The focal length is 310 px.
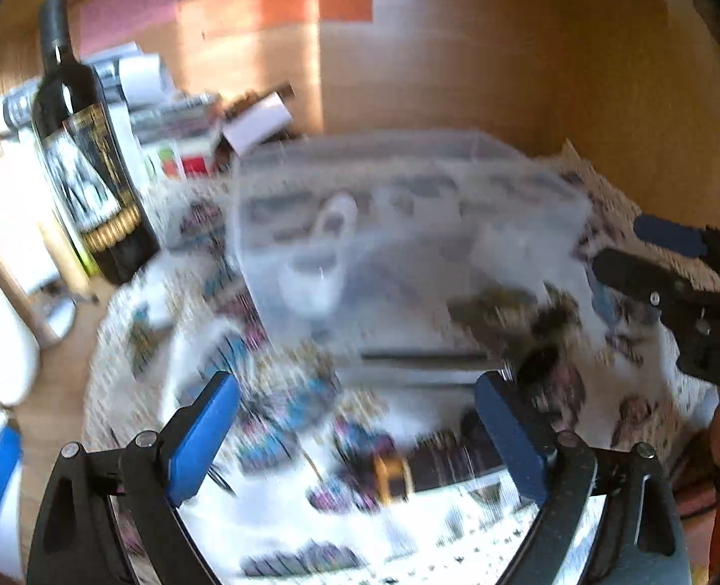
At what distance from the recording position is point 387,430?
14.8 cm

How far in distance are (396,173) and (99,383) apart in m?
0.362

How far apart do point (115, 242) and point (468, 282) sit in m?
0.290

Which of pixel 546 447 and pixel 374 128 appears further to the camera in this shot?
pixel 374 128

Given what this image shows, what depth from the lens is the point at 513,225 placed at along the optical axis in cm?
17.4

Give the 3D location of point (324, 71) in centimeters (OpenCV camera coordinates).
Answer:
(-4.4, -27.2, 30.9)

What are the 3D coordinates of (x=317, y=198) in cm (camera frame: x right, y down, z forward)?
(-4.4, -9.9, 31.3)

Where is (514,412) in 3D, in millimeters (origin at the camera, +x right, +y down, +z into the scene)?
(45, 35, 78)

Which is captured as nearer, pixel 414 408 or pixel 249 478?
pixel 249 478

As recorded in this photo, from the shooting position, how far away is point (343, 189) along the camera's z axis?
0.324 metres

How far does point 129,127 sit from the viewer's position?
0.607 ft

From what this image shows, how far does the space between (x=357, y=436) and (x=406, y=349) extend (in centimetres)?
6.0

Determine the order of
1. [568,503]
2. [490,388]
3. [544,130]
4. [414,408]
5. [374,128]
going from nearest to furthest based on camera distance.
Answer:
[568,503] < [490,388] < [414,408] < [374,128] < [544,130]

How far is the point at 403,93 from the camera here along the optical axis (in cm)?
35.3

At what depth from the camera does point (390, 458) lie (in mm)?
136

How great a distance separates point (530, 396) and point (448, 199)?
0.229 m

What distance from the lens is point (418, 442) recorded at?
14.2 centimetres

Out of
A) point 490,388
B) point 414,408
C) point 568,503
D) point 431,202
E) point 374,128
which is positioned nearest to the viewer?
point 568,503

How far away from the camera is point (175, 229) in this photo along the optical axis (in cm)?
26.8

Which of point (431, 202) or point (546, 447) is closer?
point (546, 447)

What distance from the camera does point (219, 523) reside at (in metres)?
0.104

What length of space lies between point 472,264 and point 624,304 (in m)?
0.165

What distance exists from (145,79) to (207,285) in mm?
197
